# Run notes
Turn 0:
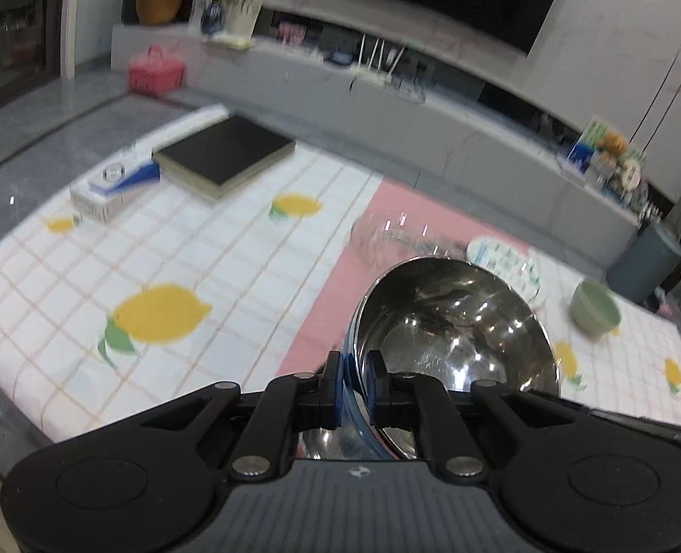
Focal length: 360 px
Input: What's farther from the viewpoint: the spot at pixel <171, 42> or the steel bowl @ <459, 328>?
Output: spot at pixel <171, 42>
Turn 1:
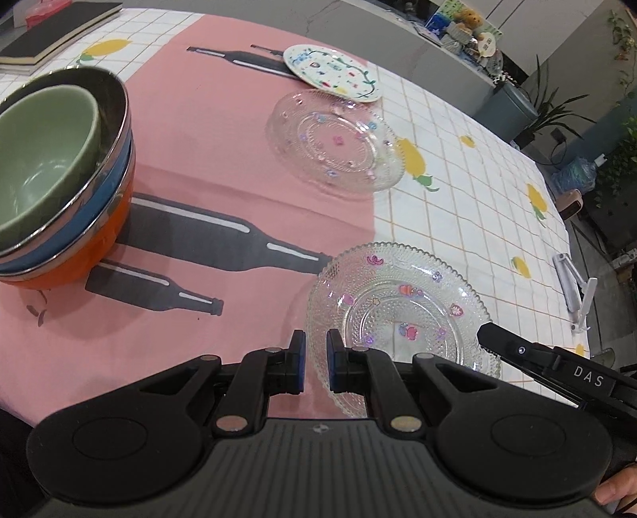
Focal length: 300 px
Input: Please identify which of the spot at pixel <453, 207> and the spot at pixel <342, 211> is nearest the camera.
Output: spot at pixel <342, 211>
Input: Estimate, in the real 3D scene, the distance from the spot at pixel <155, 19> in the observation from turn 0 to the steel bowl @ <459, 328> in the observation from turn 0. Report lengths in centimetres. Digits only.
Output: 233
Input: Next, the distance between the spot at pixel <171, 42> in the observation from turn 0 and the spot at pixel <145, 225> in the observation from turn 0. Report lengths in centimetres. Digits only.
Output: 180
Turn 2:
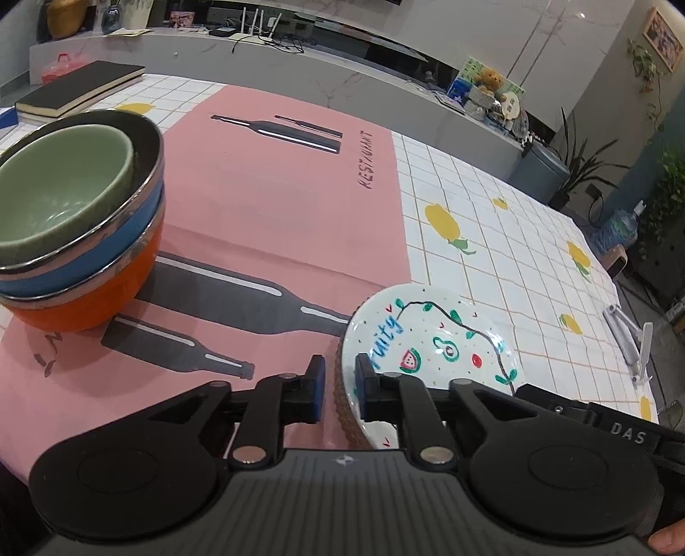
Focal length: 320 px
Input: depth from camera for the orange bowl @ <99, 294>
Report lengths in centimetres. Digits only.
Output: 12
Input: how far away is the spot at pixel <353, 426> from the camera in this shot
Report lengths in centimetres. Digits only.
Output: 16
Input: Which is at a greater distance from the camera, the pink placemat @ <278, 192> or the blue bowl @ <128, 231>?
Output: pink placemat
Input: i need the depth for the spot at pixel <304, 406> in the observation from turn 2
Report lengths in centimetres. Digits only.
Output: 10
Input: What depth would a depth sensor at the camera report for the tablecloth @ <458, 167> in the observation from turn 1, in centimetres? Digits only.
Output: 38
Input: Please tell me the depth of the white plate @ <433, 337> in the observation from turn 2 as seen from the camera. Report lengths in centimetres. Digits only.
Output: 22
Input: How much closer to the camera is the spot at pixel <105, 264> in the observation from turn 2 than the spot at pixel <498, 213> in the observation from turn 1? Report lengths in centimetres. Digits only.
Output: 27
